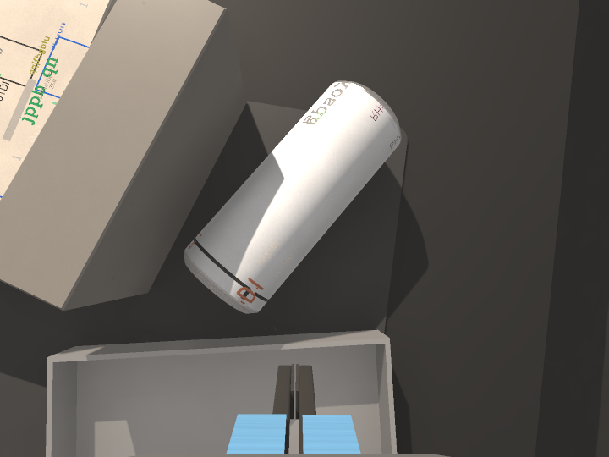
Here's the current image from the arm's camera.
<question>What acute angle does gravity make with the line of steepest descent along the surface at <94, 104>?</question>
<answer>about 90°</answer>
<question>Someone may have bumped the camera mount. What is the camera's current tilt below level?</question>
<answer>about 84°</answer>
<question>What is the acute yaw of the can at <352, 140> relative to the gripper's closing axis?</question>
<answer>about 51°</answer>
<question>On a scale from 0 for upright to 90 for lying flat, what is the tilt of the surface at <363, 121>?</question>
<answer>about 82°</answer>
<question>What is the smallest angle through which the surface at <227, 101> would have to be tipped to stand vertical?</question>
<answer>about 0°</answer>
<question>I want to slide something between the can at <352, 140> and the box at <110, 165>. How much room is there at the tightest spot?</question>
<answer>about 0.6 inches</answer>
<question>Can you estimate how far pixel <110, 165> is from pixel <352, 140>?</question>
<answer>about 4.4 inches</answer>
